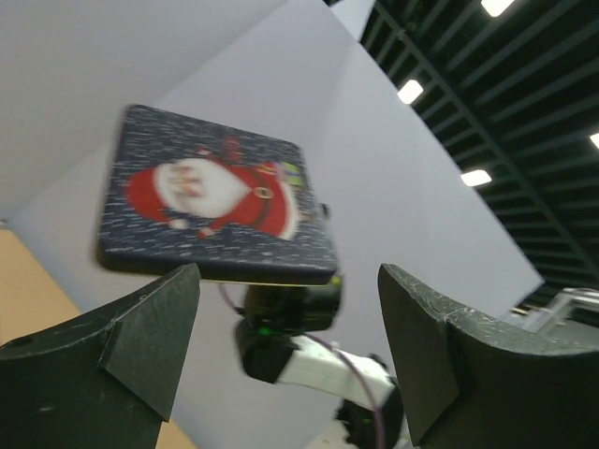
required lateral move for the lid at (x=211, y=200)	left
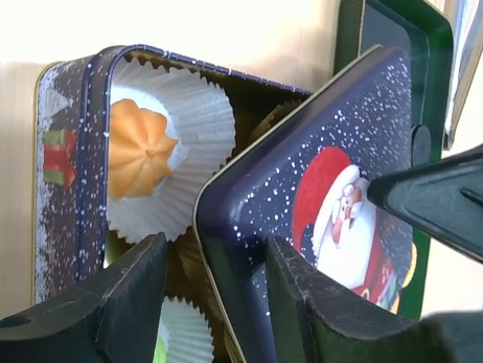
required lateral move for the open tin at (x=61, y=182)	left
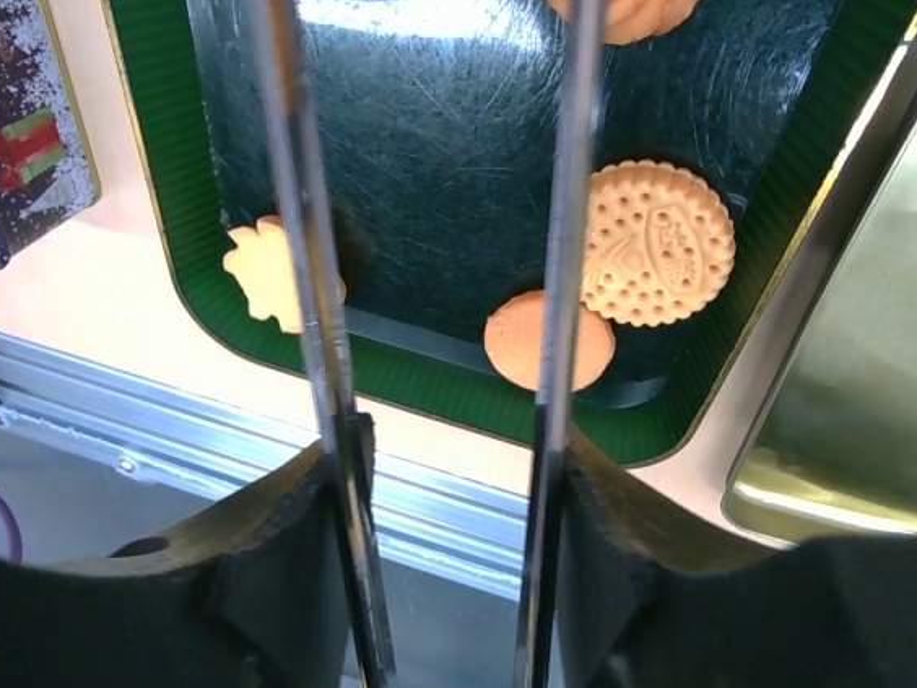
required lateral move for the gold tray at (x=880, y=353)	right
